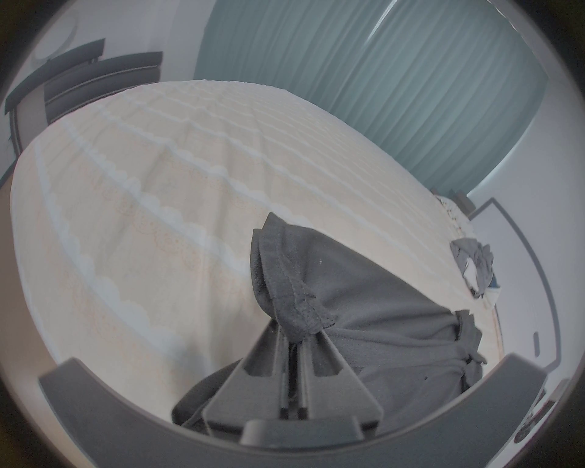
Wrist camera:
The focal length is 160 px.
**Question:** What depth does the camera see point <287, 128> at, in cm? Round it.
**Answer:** Around 34 cm.

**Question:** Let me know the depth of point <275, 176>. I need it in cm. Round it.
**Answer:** Around 21 cm.

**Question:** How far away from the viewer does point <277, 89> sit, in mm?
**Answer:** Around 814 mm.

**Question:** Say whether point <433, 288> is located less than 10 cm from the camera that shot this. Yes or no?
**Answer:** No.

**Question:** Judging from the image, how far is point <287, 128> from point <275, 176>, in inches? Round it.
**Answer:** Around 9 in.

